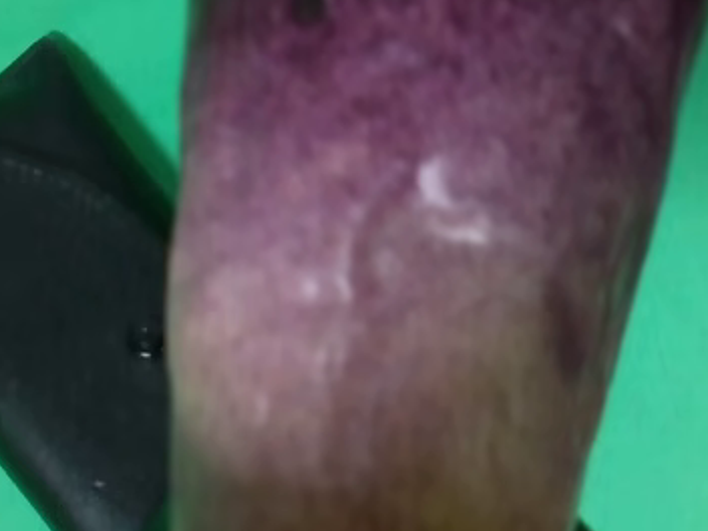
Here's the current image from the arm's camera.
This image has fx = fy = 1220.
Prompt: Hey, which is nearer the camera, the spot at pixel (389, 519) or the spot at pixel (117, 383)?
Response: the spot at pixel (389, 519)

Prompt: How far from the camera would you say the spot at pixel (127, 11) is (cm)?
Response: 17.1 cm

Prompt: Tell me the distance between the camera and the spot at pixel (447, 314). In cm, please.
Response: 6.8 cm

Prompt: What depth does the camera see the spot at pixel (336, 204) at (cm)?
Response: 6.7 cm

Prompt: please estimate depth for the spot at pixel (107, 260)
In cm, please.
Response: 16.0 cm

